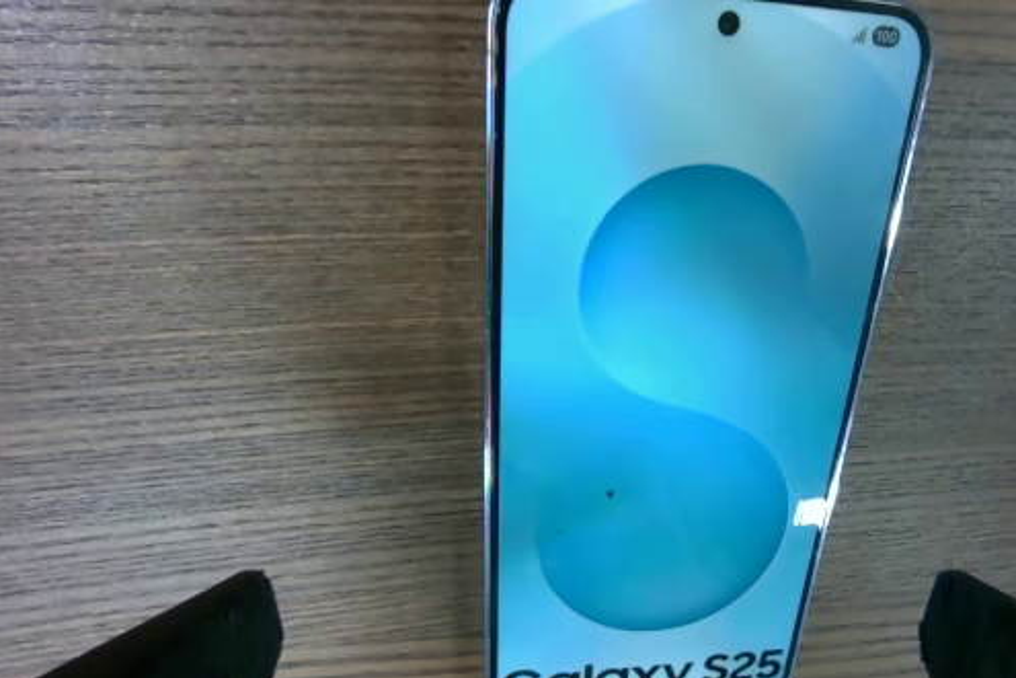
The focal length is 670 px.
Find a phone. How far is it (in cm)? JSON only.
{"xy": [702, 122], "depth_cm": 10.3}
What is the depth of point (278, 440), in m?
0.118
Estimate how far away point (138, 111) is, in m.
0.096
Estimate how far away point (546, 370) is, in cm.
11.3
